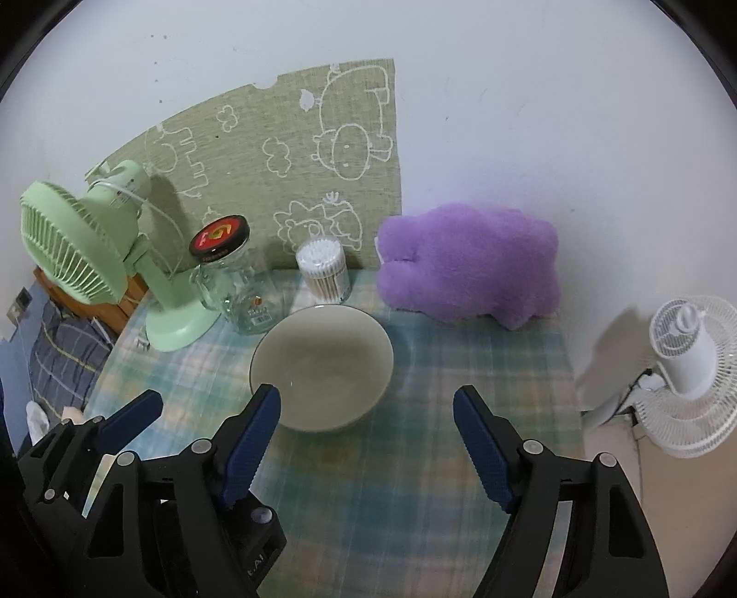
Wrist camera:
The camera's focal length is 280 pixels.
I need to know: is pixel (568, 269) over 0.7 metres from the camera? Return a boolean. False
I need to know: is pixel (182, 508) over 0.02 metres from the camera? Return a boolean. True
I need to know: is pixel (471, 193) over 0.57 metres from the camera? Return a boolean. False
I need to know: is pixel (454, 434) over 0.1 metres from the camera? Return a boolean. True
